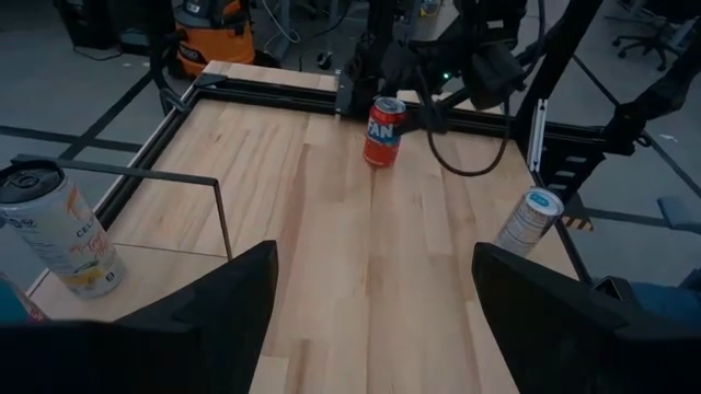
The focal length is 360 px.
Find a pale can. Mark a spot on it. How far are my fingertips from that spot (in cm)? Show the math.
Where the fingertips would meet: at (385, 262), depth ≈ 11.0 cm
Pale can: at (539, 209), depth ≈ 45.8 cm
Forward = object depth − fingertip depth = 45.8 − 11.0 = 34.8 cm
Right of the fingertips ≈ 23.2 cm
Down from the fingertips ≈ -0.7 cm
Distance = √(forward² + right² + down²) = √(34.8² + 23.2² + (-0.7)²) = 41.8 cm
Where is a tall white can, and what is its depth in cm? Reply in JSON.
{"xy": [45, 208], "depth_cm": 29.9}
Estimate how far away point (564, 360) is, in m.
0.07
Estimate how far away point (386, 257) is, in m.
0.54
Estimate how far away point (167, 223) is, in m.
0.54
